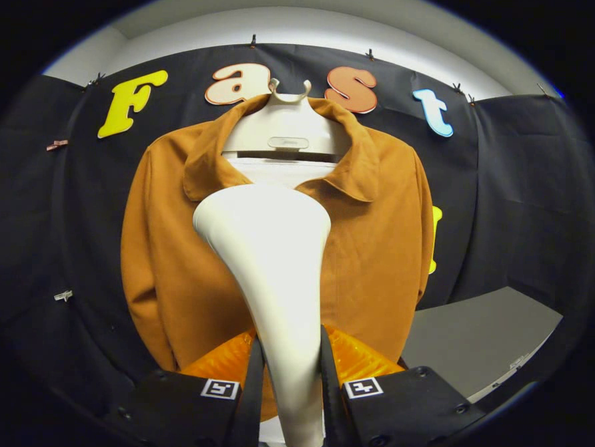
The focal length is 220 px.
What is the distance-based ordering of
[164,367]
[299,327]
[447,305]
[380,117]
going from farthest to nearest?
[380,117] → [447,305] → [164,367] → [299,327]

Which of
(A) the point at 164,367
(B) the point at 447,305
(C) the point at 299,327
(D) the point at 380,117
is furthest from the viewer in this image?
(D) the point at 380,117

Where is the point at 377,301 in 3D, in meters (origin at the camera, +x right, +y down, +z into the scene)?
(0.108, 0.116, 0.259)

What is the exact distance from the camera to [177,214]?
227 mm

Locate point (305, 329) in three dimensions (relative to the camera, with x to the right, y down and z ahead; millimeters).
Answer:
(5, 67, 107)

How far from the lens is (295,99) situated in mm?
252

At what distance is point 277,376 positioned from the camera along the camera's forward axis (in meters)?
0.10

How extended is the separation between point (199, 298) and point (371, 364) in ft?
0.71

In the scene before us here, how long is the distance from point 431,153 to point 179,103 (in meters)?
0.97

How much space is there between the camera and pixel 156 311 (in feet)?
0.73

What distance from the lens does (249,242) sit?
119mm

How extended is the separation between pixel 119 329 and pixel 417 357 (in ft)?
3.51

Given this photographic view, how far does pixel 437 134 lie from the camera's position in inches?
28.65

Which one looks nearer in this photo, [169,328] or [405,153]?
[169,328]

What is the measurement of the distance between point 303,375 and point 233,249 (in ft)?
0.31

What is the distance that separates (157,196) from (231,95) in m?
0.59

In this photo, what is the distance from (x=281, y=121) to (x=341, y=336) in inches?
10.42

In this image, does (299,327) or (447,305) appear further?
(447,305)

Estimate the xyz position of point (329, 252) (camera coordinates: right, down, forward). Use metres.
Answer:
(0.037, 0.039, 0.252)

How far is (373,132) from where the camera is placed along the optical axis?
26.8 cm

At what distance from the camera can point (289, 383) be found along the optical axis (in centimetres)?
9.3

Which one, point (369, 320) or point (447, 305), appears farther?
point (447, 305)

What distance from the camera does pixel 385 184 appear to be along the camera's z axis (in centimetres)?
25.8
